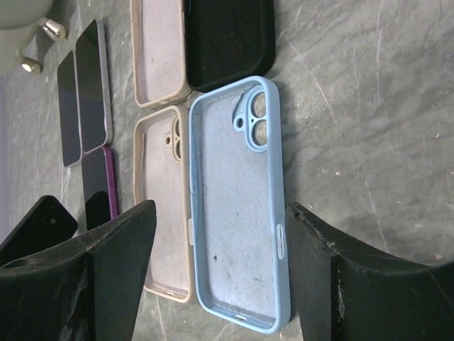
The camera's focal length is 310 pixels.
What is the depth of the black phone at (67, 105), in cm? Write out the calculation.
Physical size ≈ 14.6 cm
Edge pixels: (64, 57), (72, 164)
Size in pixels = sqrt((72 - 64)^2 + (164 - 57)^2) = 107 px
Distance = focal length * physical size / size in pixels = 310 * 14.6 / 107 = 42.3 cm
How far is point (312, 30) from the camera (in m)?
0.171
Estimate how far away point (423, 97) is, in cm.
13.3
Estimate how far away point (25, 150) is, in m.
0.593
